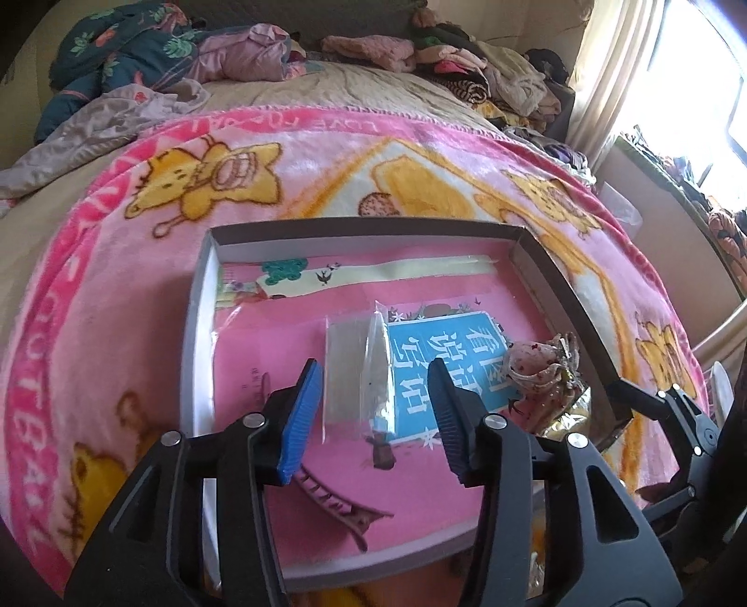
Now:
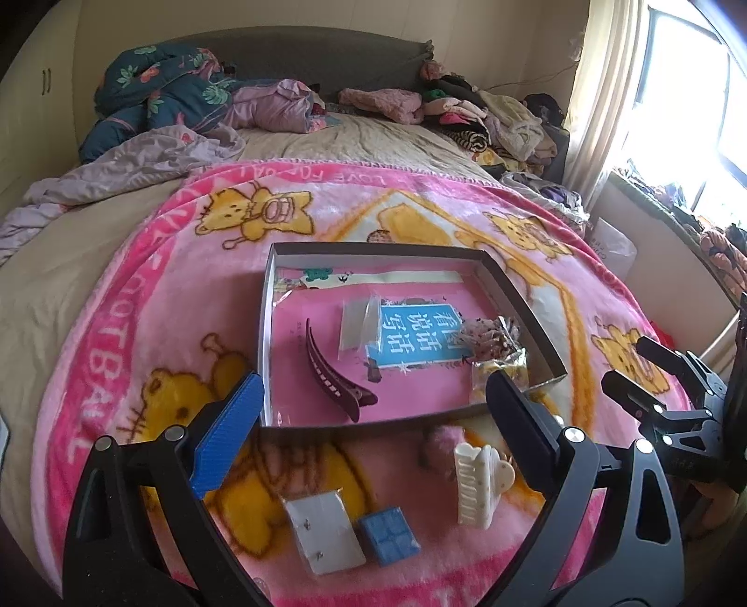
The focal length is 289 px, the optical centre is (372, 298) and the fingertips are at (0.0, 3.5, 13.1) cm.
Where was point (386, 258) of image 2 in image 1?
[388, 240]
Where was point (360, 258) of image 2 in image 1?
[349, 242]
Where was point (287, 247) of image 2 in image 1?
[235, 232]
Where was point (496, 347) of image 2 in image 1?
[557, 390]
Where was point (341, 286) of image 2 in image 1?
[322, 290]
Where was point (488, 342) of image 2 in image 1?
[549, 384]
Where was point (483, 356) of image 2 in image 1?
[540, 404]
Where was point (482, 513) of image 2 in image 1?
out of view
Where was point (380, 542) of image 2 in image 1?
out of view
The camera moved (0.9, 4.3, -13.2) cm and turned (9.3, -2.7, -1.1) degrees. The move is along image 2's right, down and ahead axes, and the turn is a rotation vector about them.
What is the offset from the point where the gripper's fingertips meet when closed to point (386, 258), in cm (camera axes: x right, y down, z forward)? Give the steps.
Match in image 1: (388, 240)
Lens distortion: small
Corrected for the turn = (388, 240) rotated by (-9.3, 2.7, 1.1) degrees = (402, 288)
Parallax in y = 288 − 258 = 30 px
Pixels from centre = 288 − 298 = -10 px
Depth = (focal length × move down − pixels from centre × move ahead) ÷ parallax = (289 × 4.3 − (-10) × (-13.2)) ÷ 30 = (1242.7 − 132) ÷ 30 = 1110.7 ÷ 30 = 37.0 cm
Right of the camera = (x − centre x) × depth ÷ focal length = (386 − 372) × 37.0 ÷ 289 = 1.8 cm
Down from the camera = (y − centre y) × depth ÷ focal length = (258 − 298) × 37.0 ÷ 289 = -5.1 cm
Offset = (right, down, depth) − fingertips = (1.8, -5.1, 37.0) − (0.0, 3.5, 13.1) = (1.8, -8.6, 23.9) cm
Between the fingers? no
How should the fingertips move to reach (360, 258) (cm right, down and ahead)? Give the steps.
Match in image 1: (349, 242)
Lens distortion: small
Corrected for the turn = (349, 242) rotated by (-9.3, 2.7, 1.1) degrees = (364, 289)
Parallax in y = 289 − 258 = 31 px
Pixels from centre = 289 − 298 = -9 px
Depth = (focal length × move down − pixels from centre × move ahead) ÷ parallax = (289 × 4.3 − (-9) × (-13.2)) ÷ 31 = (1242.7 − 118.8) ÷ 31 = 1123.9 ÷ 31 = 36.3 cm
Right of the camera = (x − centre x) × depth ÷ focal length = (360 − 372) × 36.3 ÷ 289 = -1.5 cm
Down from the camera = (y − centre y) × depth ÷ focal length = (258 − 298) × 36.3 ÷ 289 = -5.0 cm
Offset = (right, down, depth) − fingertips = (-1.5, -5.0, 36.3) − (0.0, 3.5, 13.1) = (-1.5, -8.5, 23.2) cm
Between the fingers? no
